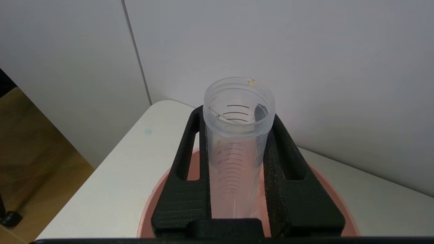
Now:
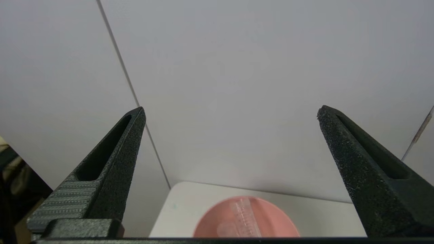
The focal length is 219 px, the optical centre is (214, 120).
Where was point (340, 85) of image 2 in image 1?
out of view
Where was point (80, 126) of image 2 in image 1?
out of view
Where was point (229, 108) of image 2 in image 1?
out of view
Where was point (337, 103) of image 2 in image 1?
out of view
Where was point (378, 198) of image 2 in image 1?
on the gripper
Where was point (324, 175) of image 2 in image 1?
[410, 141]
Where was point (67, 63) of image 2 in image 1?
out of view
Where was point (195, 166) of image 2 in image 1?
[191, 78]
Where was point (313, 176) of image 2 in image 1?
[387, 137]
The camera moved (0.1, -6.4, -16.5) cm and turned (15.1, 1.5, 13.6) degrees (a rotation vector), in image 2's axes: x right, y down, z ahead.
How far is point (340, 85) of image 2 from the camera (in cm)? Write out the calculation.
Same point in image 1: out of view, so can't triangulate
Depth ~ 26.3 cm
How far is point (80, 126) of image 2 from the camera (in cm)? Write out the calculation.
Same point in image 1: out of view, so can't triangulate
Depth ~ 40.8 cm
